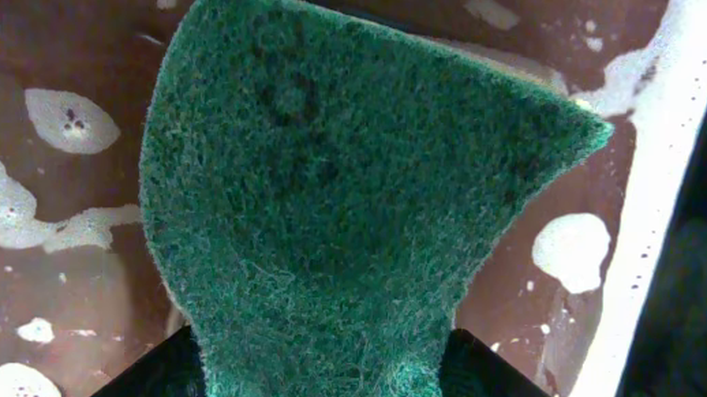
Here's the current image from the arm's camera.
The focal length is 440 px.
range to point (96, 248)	9.0 cm
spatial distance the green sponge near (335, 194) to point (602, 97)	6.0 cm
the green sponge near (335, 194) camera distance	7.2 cm
